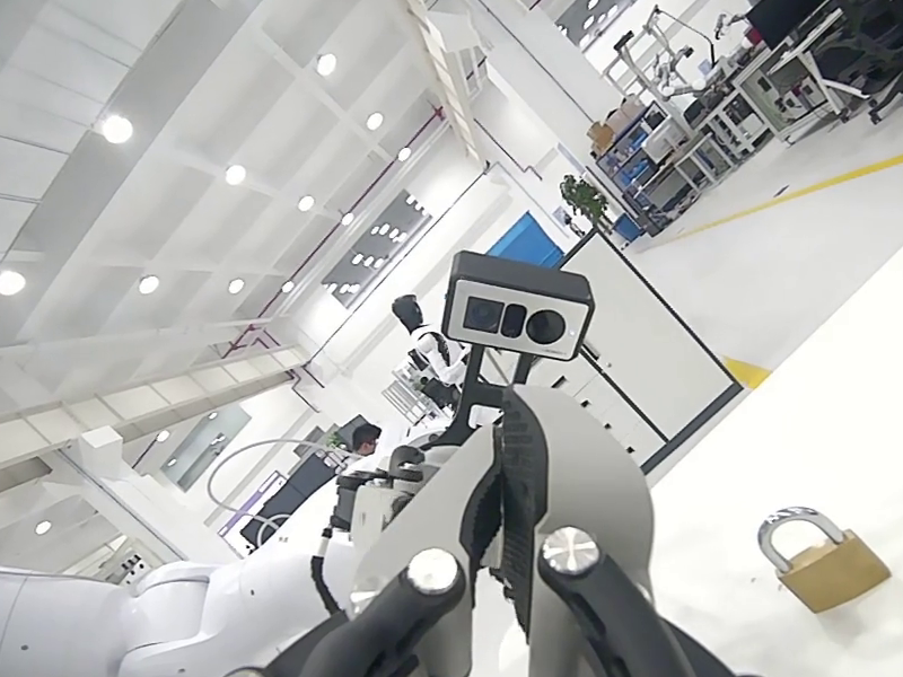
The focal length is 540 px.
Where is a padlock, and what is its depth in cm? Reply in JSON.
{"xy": [824, 568], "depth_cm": 27.2}
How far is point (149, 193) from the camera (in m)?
3.957
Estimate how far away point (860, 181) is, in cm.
280.4
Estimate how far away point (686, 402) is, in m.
2.296
